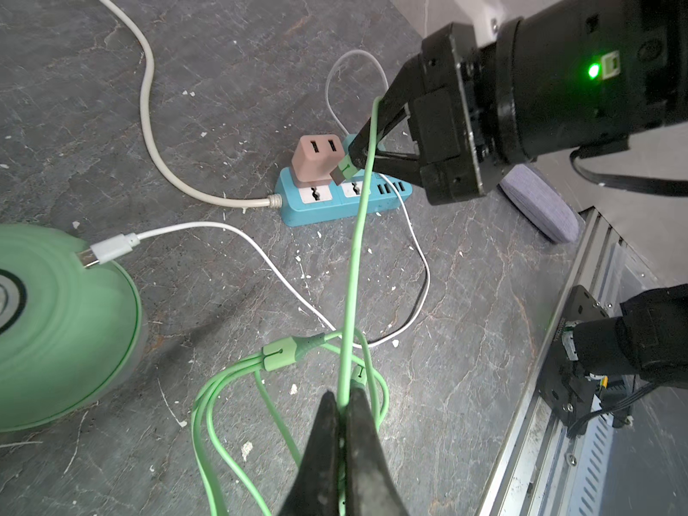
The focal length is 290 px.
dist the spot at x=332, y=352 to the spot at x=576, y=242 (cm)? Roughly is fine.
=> 49 cm
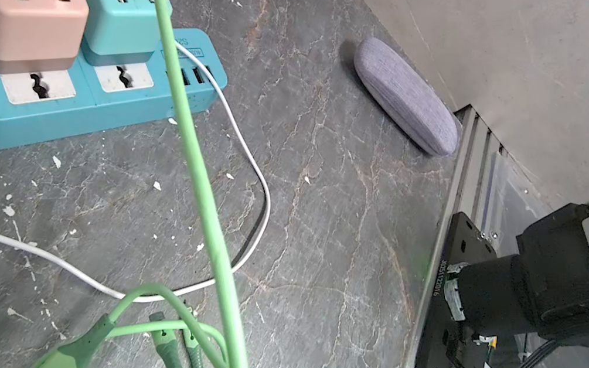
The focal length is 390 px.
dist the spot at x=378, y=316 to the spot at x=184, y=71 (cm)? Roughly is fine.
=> 24 cm
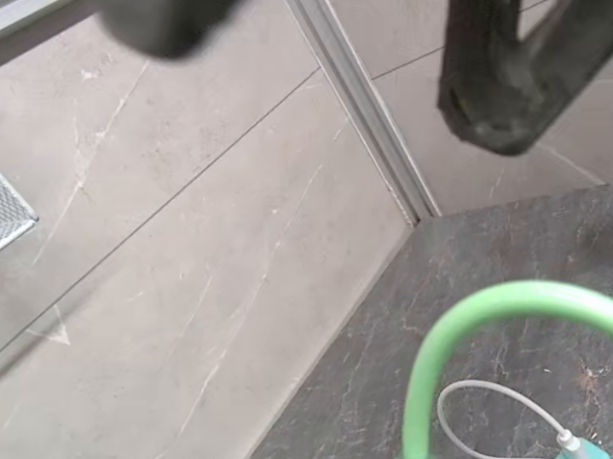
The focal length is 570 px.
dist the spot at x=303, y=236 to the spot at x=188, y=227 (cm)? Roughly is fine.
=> 15 cm
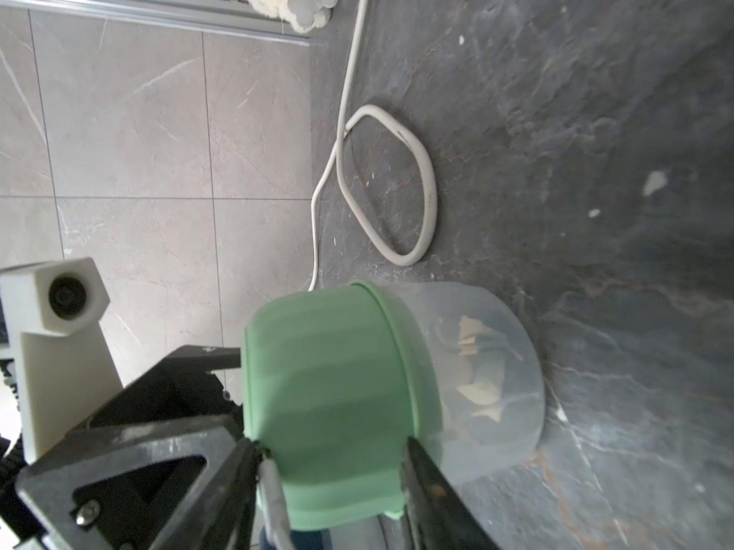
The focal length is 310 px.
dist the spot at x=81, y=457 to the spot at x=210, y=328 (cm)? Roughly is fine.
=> 51 cm
